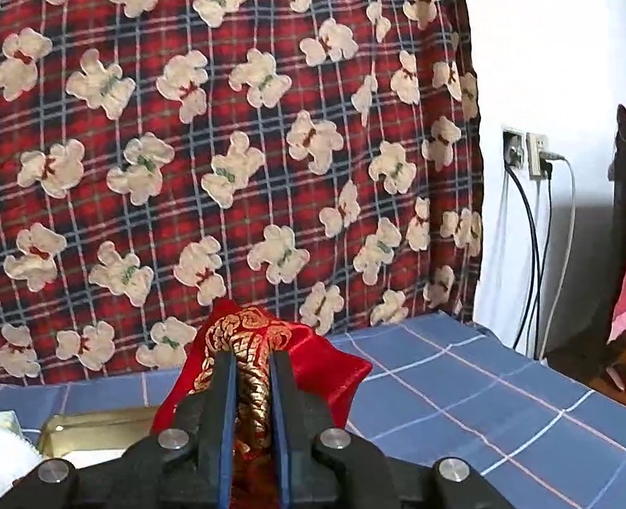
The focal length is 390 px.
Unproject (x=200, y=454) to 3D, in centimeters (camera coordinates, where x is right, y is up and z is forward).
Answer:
(-2.2, -4.1, 7.0)

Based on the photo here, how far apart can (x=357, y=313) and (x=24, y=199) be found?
44.0 centimetres

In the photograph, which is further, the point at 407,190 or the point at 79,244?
the point at 407,190

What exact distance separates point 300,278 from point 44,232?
0.305 meters

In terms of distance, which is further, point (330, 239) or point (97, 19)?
point (330, 239)

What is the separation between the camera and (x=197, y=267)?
429 millimetres

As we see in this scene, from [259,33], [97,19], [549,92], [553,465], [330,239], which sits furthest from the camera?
[549,92]

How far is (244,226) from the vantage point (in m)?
0.443

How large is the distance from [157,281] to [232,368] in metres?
0.341

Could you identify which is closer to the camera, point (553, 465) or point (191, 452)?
point (191, 452)

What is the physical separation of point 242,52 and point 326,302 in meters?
0.330

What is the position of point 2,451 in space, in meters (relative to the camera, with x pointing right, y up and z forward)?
(-0.119, -0.079, 0.102)

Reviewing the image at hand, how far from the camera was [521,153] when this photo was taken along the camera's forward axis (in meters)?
0.666

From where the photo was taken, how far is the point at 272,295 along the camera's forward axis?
0.476 m

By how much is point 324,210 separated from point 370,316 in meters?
0.174

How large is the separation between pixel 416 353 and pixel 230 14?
0.464m

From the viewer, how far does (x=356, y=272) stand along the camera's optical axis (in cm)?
52.2

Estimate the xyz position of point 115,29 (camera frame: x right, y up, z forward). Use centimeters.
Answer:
(-19.5, 24.0, 31.8)

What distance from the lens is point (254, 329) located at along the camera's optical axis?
12.3 cm

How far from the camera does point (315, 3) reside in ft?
1.399

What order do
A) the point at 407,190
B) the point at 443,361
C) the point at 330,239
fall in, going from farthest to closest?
the point at 407,190 > the point at 330,239 > the point at 443,361

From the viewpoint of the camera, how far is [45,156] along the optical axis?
314 millimetres

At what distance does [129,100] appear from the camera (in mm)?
348
